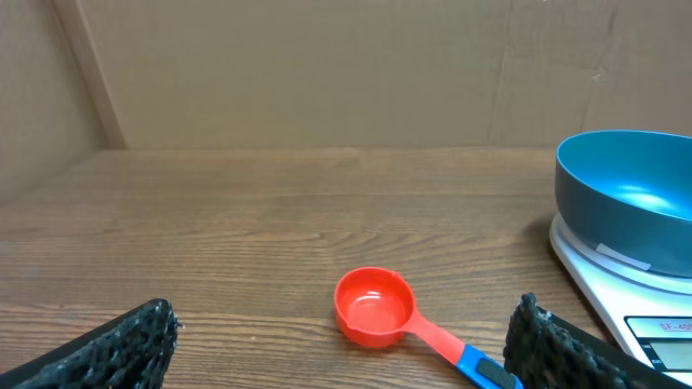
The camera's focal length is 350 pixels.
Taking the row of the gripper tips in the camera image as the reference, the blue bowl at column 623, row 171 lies above it.
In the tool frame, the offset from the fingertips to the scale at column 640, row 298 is 23.0 centimeters right, 12.0 centimeters down and 13.9 centimeters forward.
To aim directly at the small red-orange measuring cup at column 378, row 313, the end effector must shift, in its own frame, down.
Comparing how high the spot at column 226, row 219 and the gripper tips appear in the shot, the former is higher.
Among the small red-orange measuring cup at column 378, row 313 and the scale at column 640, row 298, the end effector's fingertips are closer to the small red-orange measuring cup.
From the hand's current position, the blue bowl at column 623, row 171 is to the right.
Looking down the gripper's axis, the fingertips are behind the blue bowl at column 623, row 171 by 26.6 centimeters.
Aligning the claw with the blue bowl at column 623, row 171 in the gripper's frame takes 28.7 centimeters right and 6.4 centimeters down.
